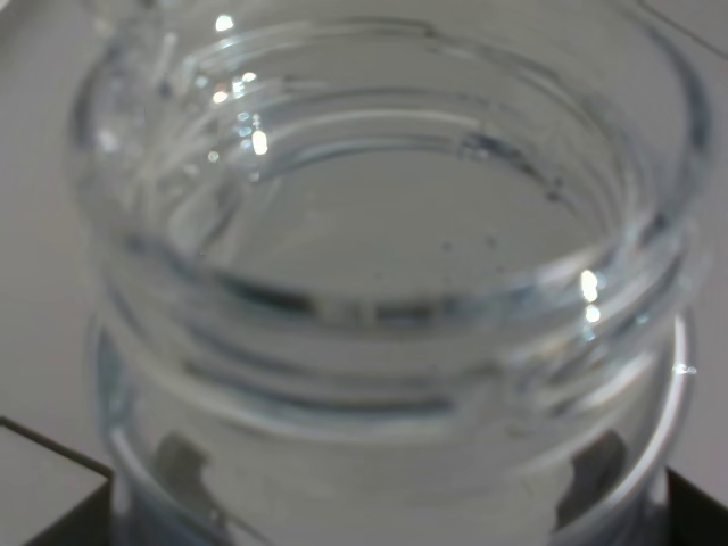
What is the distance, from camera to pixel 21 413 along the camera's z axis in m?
0.262

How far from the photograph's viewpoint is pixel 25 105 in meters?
0.306
